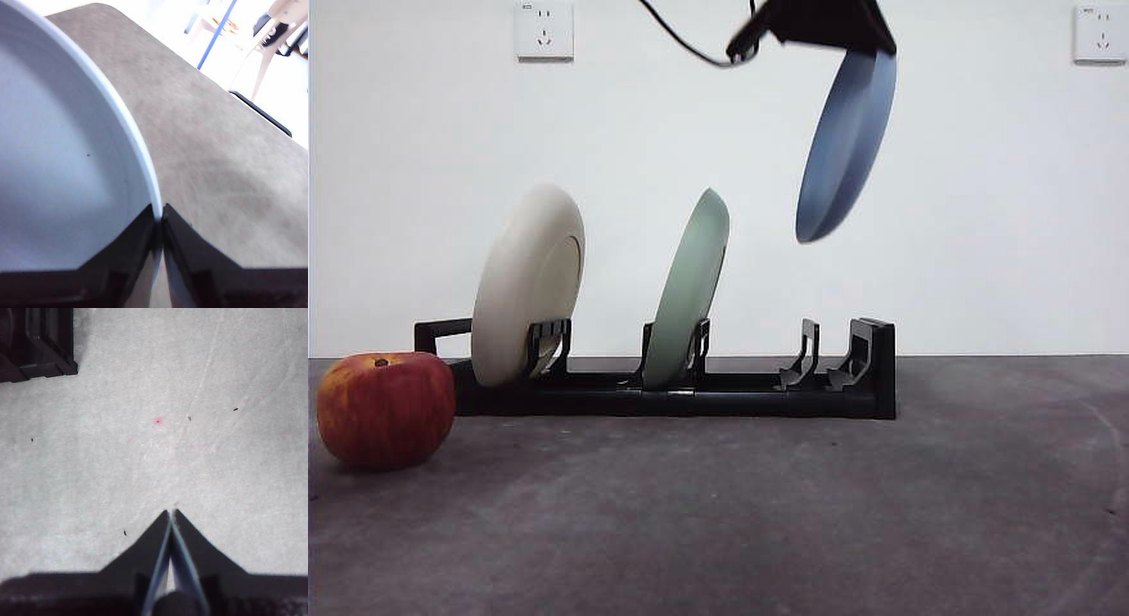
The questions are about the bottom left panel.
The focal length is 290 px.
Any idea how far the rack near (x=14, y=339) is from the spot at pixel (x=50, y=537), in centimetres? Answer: I get 25.6 cm.
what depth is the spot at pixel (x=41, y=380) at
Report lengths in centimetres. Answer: I'd say 38.6 cm.
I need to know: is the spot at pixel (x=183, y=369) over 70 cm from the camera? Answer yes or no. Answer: no
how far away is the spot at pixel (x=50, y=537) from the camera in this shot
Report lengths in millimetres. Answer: Somewhere near 352 mm.
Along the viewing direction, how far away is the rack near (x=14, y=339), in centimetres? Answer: 38.4 cm from the camera.
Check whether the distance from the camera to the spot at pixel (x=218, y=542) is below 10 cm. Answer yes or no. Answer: no
